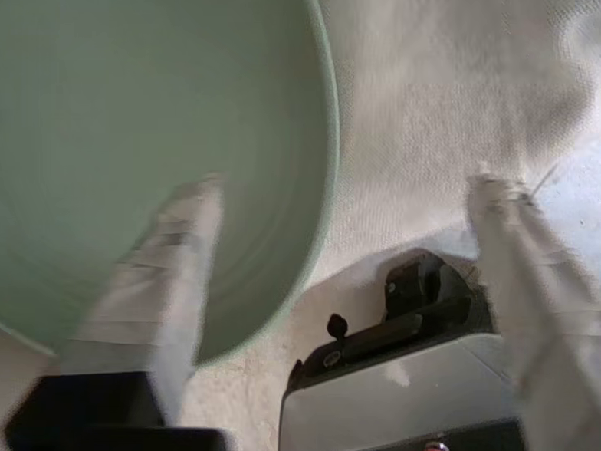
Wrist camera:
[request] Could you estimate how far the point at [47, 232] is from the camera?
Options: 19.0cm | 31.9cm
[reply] 19.0cm
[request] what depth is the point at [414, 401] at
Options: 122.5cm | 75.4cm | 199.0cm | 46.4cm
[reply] 46.4cm
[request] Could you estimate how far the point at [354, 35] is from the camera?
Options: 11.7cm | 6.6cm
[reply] 11.7cm
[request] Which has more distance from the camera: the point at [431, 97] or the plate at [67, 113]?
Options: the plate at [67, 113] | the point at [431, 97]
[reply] the plate at [67, 113]
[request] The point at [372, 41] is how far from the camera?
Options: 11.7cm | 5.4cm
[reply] 11.7cm
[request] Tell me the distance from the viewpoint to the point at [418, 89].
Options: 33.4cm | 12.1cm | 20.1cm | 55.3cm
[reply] 12.1cm
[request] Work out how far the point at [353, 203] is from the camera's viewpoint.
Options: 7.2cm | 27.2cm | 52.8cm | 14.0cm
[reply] 14.0cm
